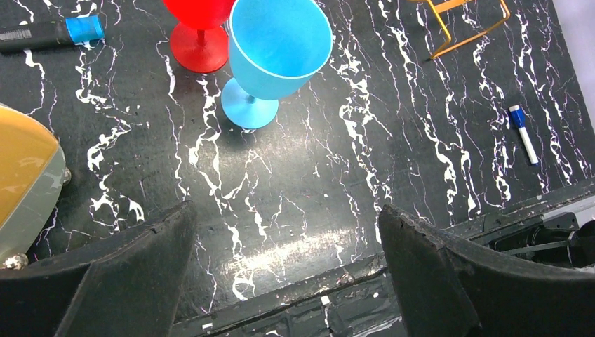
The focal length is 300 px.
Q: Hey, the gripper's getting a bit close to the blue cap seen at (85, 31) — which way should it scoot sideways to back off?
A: right
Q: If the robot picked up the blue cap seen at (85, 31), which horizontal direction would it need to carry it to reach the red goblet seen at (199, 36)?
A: right
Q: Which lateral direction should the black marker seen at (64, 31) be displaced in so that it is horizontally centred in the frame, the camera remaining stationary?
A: right
